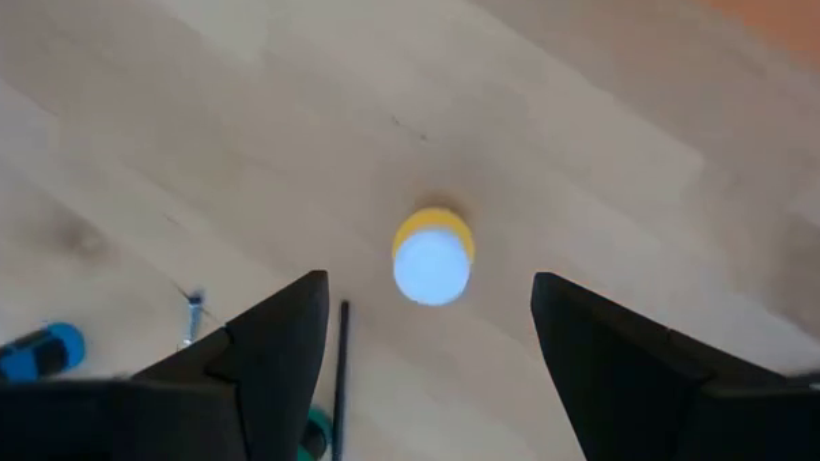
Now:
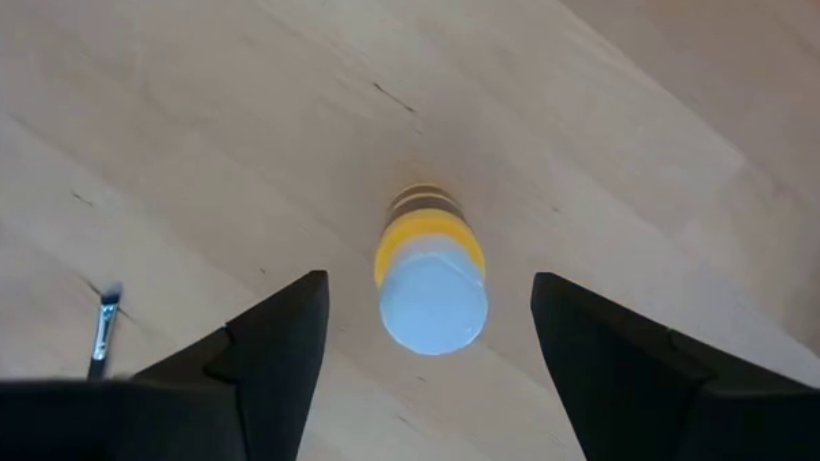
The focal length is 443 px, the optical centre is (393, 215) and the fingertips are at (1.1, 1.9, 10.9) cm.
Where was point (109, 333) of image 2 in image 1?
[195, 327]
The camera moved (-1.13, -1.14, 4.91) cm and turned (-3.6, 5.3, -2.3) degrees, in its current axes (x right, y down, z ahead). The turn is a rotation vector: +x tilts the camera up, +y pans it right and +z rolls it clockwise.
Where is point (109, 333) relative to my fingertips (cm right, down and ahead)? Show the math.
Match in image 1: (195, 327)
Lens distortion: small
Without the rotation = (195, 327) rotated by (3.6, -5.3, 2.3) degrees = (143, 293)
Disparity in y = 293 - 333 = -40 px
Pixels from centre = 293 - 215 = 78 px
Depth = (focal length * move down - pixels from centre * move ahead) / disparity = (443 * (-1.14) - 78 * 4.91) / (-40) = (-505.02 - 382.98) / (-40) = -888 / (-40) = 22.2 cm
Right of the camera ~ -14.4 cm
Down from the camera ~ 6.0 cm
Offset = (right, down, depth) - fingertips = (-14.4, 6.0, 22.2) - (1.1, 1.9, 10.9) = (-15.5, 4.1, 11.3) cm
Would closing now pinch that exact spot? no
